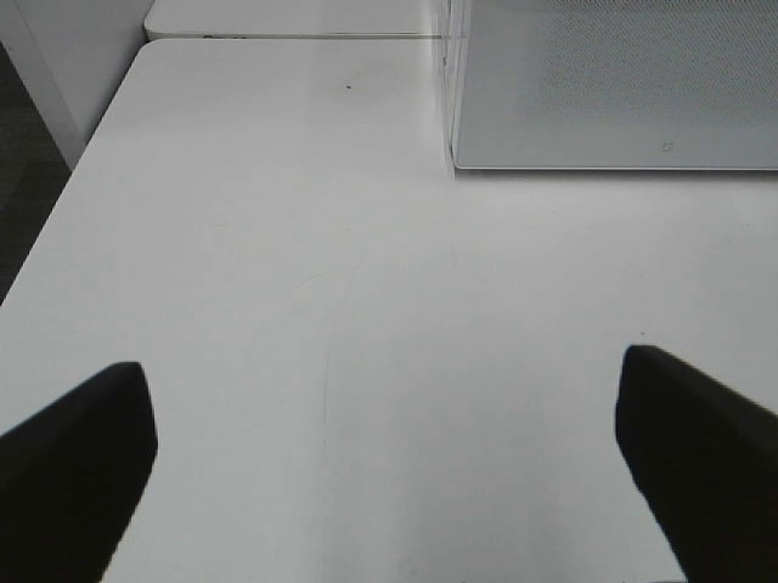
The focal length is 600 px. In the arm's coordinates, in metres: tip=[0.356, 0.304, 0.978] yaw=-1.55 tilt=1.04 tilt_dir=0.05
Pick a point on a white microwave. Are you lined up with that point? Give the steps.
White microwave: pixel (557, 84)
Going straight down, the gripper lands: below the image
Offset right in the image ≈ 0.129 m
Offset up in the image ≈ 0.349 m
Image right, in the arm's axes = (cos(yaw), sin(yaw)) = (cos(-1.55), sin(-1.55)) = (0.021, -1.000)
Image up, in the arm's axes = (-sin(yaw), cos(yaw)) = (1.000, 0.021)
Move = offset right × image right + offset up × image up = 0.129 × (0.021, -1.000) + 0.349 × (1.000, 0.021) = (0.352, -0.122) m
Goal = tip + move = (0.356, 0.304) + (0.352, -0.122) = (0.708, 0.182) m
Length of the move = √(0.352² + (-0.122)²) = 0.373 m
Lined up (within 0.02 m)? 0.373 ≥ 0.02, so no
